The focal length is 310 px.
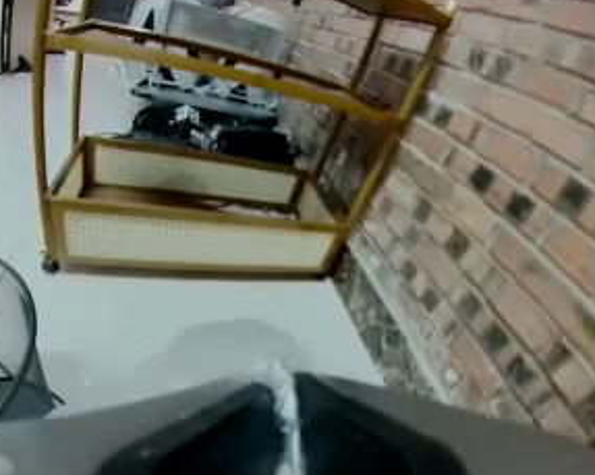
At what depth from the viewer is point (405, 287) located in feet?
2.091

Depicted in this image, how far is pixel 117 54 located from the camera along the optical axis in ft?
1.176

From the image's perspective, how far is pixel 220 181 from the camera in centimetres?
85.8

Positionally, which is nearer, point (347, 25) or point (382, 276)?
point (382, 276)

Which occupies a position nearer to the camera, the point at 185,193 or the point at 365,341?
the point at 365,341

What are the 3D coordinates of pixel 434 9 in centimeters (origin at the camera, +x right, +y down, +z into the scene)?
(24.2, -39.6, 45.1)

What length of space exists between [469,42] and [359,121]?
1.173ft

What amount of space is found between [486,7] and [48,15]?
72.9 cm

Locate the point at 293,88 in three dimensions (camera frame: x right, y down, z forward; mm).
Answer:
(-6, -241, 477)

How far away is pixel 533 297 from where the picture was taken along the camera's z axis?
39.7cm

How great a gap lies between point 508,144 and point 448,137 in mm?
129

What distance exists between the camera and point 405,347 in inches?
23.64

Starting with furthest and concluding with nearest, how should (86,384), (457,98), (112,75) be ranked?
1. (112,75)
2. (457,98)
3. (86,384)

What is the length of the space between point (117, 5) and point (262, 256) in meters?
5.196

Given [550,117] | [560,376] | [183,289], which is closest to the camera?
[560,376]

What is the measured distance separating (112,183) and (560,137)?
94.8 cm

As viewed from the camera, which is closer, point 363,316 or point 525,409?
point 525,409

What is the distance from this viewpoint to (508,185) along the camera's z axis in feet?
1.458

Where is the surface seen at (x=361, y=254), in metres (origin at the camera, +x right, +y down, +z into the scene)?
(0.158, 0.041, 0.765)

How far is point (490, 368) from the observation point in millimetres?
447

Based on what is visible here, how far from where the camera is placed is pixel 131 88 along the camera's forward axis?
3.547 feet

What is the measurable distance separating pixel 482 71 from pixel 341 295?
596 mm

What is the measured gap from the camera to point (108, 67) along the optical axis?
72.57 inches
